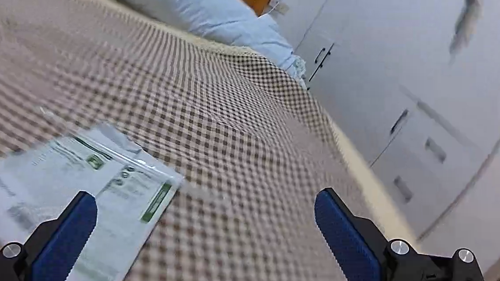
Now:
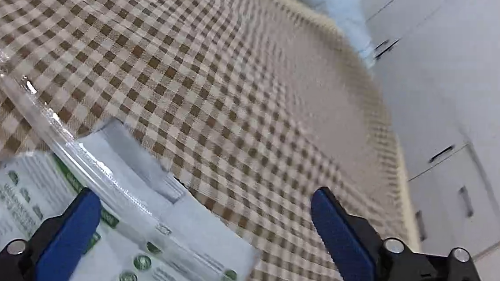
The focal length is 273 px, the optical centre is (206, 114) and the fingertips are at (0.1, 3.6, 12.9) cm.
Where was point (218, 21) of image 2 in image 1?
[151, 72]
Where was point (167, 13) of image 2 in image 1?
[117, 74]
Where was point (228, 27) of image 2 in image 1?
[159, 74]
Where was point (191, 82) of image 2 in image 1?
[145, 108]
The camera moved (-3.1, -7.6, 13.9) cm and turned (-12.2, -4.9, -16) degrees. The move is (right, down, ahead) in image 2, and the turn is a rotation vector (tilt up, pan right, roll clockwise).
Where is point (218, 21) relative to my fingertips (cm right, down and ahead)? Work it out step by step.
Match in image 1: (151, 72)
Lens distortion: too large to triangulate
Depth ≈ 25.8 cm
Right of the camera ≈ 1.2 cm
Down from the camera ≈ -9.2 cm
From the fingertips = (right, down, depth) - fingertips = (1.2, -9.2, 25.8) - (0.1, 3.6, 12.9) = (1.1, -12.8, 12.9) cm
Between the fingers? no
